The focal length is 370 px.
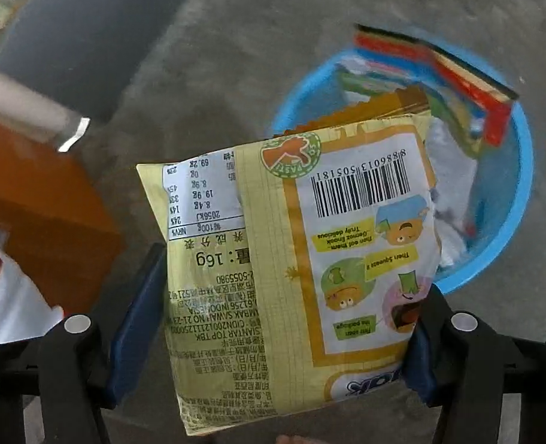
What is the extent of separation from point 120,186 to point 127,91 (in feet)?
0.892

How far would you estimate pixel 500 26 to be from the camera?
1.341 ft

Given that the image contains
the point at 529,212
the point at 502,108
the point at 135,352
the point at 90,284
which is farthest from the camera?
the point at 90,284

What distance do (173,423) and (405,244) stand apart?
0.621 metres

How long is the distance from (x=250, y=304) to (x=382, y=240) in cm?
3.8

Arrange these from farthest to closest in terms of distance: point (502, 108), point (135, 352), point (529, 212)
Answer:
point (529, 212) → point (502, 108) → point (135, 352)

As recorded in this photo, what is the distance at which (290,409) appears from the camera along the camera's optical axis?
95 mm

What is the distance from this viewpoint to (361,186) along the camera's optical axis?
0.093 meters

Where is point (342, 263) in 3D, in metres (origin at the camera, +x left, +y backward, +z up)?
(-0.018, -0.093, -0.011)

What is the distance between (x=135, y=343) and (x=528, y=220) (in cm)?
43.6

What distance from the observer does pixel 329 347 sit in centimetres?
9.3

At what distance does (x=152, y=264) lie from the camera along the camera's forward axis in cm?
10.3

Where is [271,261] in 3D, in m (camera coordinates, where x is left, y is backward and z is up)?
(0.000, -0.097, -0.010)

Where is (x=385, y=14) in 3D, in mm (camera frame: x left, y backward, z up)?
(-187, -515, 334)

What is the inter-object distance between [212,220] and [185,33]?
83.9cm

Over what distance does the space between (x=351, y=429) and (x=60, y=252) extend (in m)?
0.593

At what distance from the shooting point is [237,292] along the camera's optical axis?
98mm

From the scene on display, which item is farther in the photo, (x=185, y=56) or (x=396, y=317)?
(x=185, y=56)

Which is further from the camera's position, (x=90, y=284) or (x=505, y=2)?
(x=90, y=284)

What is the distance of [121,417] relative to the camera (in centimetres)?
62.0

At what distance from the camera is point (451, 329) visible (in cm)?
7.8

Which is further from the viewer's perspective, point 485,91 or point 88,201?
point 88,201

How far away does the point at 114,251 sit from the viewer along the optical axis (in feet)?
2.405
